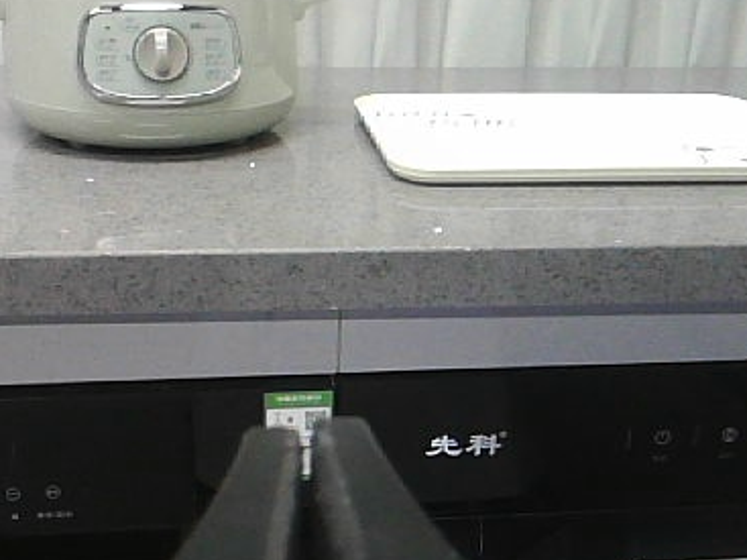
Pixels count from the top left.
Answer right or left: where is the round dial relative to the cream-white rectangular tray at (436,137) in the photo?
left
In the robot's view, is the round dial narrower than 1.6 centimeters? Answer yes or no.
no
